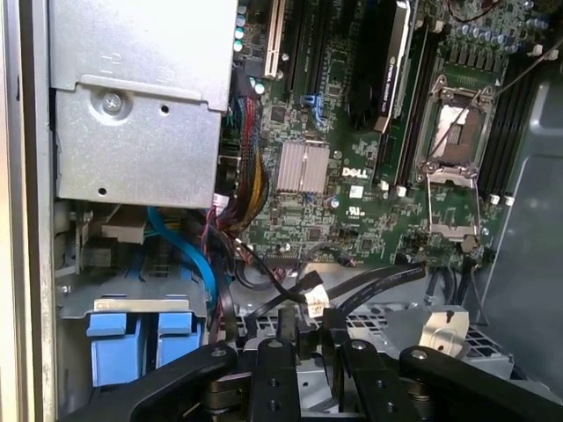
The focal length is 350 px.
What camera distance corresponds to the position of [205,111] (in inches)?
5.68

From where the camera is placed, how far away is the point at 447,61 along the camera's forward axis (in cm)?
31.8

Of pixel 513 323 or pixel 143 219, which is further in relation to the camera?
pixel 513 323

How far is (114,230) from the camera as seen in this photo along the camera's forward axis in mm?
205

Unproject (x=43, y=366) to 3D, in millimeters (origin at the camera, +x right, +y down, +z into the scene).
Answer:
(-106, 67, 153)

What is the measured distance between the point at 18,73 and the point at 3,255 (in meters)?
0.150

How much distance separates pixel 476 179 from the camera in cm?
36.1

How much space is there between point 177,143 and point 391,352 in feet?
0.897

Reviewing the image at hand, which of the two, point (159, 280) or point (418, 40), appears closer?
point (159, 280)

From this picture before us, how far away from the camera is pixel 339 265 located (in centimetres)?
36.3

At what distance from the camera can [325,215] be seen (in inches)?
13.04

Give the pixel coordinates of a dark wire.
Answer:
(299, 287)

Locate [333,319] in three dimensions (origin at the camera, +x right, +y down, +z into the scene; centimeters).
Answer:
(2.2, 4.4, 14.7)

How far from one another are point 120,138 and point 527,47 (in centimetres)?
38.0

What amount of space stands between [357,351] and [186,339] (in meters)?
0.102

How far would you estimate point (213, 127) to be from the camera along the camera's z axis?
14.7 centimetres

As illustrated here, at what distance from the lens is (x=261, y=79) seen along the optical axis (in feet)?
0.922
